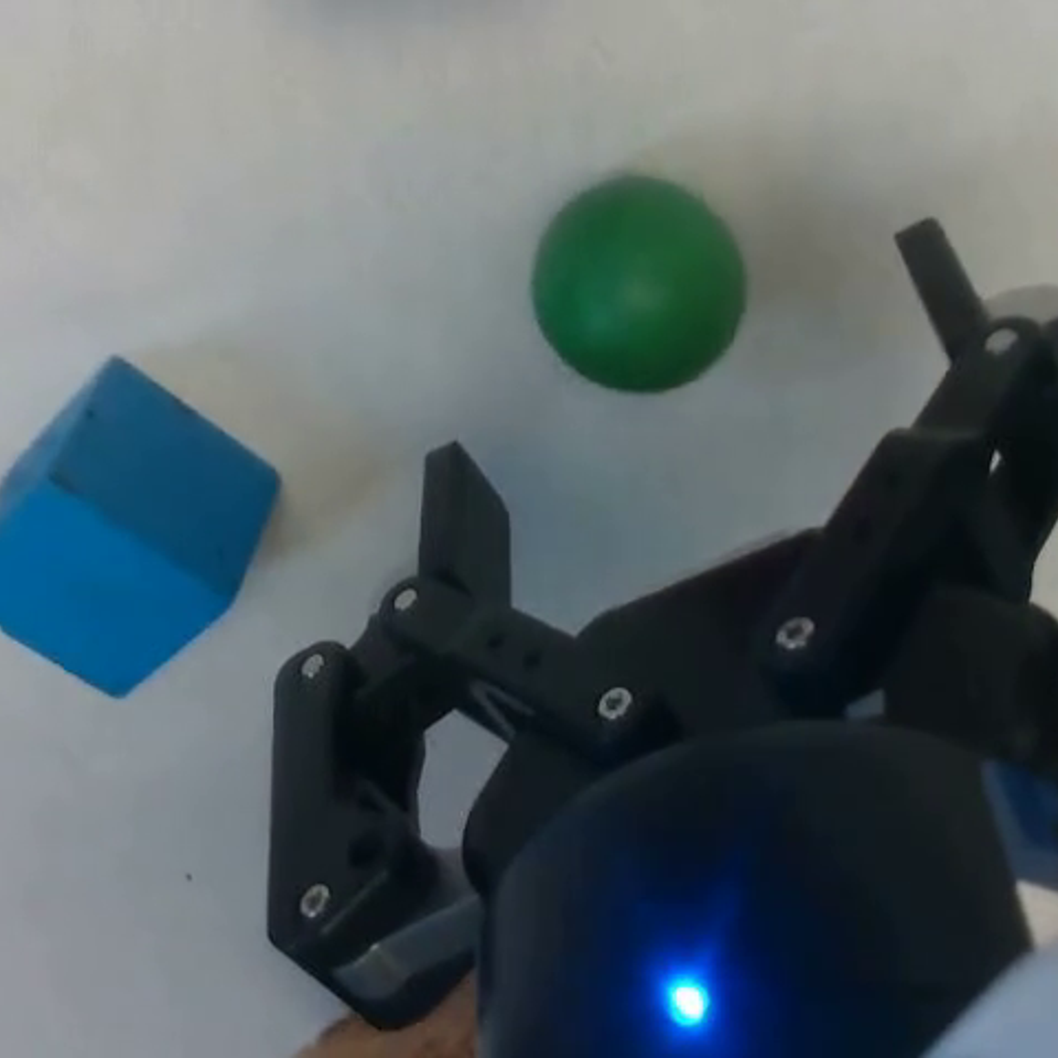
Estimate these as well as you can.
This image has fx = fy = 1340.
In the depth comparison of the green ball @ [640, 283] and the blue cube @ [113, 530], the closer one is the green ball.
The actual distance between the blue cube @ [113, 530] and the green ball @ [640, 283] is close to 0.126 m.
Side to side, the width of the green ball @ [640, 283] is about 0.042 m.
